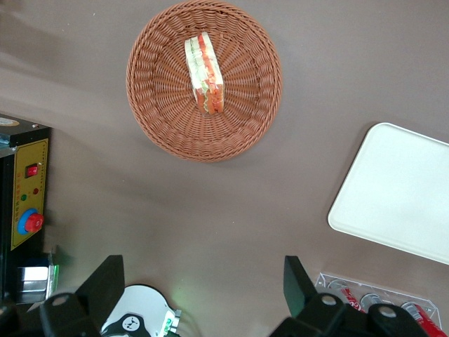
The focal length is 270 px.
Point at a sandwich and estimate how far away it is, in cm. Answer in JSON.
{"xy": [205, 74], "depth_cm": 45.2}
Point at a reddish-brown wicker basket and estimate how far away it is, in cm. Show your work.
Location: (155, 119)
Edges: (128, 65), (280, 96)
Size in pixels = √((280 − 128)² + (96 − 65)²) = 155 px
Real size ≈ 29.1 cm
Distance from the camera = focal length × real size / size in pixels = 270 × 29.1 / 155 = 50.7 cm
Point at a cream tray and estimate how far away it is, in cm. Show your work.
Location: (400, 190)
Edges: (386, 245), (420, 134)
Size in pixels = √((420 − 386)² + (245 − 134)²) = 116 px
Real size ≈ 27.1 cm
Distance from the camera = focal length × real size / size in pixels = 270 × 27.1 / 116 = 63.1 cm
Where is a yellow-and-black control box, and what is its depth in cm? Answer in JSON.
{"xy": [24, 190], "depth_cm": 55.2}
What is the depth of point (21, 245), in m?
0.593
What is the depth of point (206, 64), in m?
0.463
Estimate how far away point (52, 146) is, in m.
0.608
